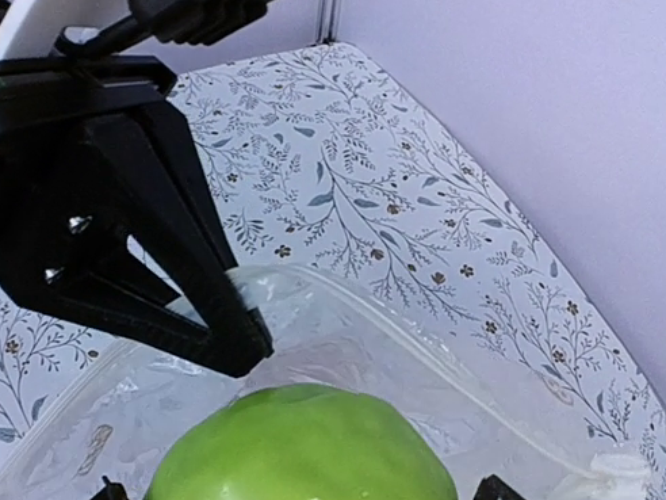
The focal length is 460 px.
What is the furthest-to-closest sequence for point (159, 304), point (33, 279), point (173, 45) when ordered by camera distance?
point (173, 45) > point (159, 304) > point (33, 279)

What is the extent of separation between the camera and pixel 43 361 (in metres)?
0.384

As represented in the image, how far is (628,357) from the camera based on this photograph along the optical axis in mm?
482

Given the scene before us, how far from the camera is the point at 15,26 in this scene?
0.270ft

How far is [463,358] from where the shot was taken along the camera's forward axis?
453 millimetres

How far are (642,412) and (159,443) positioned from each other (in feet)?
1.721

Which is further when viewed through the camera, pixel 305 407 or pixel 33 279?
pixel 33 279

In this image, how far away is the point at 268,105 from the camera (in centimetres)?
65.9

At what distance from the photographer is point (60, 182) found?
9.7cm

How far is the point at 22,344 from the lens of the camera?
0.388 m

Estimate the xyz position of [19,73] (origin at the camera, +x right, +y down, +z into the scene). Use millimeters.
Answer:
(-75, -44, 89)

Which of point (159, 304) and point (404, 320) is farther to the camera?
point (404, 320)

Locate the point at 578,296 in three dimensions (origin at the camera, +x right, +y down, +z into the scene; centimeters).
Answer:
(31.1, 5.5, 52.6)

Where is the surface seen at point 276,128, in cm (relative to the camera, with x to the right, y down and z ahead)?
(-7.7, -17.0, 62.6)

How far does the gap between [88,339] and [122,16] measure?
38.4cm

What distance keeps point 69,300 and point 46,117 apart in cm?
5.6

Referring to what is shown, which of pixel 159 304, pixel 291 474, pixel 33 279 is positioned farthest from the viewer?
pixel 159 304

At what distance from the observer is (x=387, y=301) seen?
48.3 centimetres

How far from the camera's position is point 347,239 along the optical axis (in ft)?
1.724

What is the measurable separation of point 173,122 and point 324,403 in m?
0.091

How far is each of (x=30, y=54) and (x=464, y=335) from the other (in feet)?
1.501

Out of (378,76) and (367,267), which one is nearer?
(367,267)

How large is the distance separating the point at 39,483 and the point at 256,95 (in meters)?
0.584
